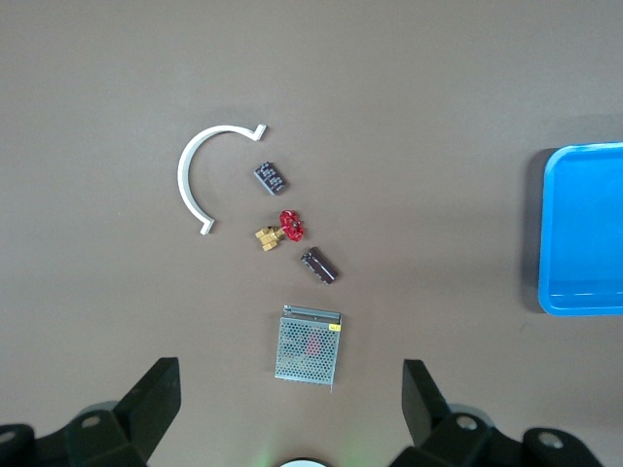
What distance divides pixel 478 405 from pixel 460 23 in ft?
2.041

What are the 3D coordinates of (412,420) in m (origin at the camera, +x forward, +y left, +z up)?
(0.136, -0.035, -0.067)

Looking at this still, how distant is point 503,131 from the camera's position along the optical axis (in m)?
0.573

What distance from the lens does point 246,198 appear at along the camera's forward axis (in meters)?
0.617

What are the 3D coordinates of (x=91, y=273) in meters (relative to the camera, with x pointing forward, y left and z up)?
(0.659, 0.393, -0.064)

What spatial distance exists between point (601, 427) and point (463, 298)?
33.8 centimetres

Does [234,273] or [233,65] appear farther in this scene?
[234,273]

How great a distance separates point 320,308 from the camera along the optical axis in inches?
25.34

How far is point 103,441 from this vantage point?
0.096m

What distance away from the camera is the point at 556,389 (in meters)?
0.642

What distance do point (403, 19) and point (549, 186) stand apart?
1.069 ft

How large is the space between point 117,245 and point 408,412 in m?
0.631

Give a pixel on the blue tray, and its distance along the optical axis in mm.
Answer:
(581,233), 590 mm

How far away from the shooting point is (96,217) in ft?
2.097

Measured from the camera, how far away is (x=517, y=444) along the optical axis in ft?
0.339

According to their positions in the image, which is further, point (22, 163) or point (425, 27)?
point (22, 163)

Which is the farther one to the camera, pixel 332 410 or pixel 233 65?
pixel 332 410

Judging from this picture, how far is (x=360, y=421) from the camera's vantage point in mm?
678
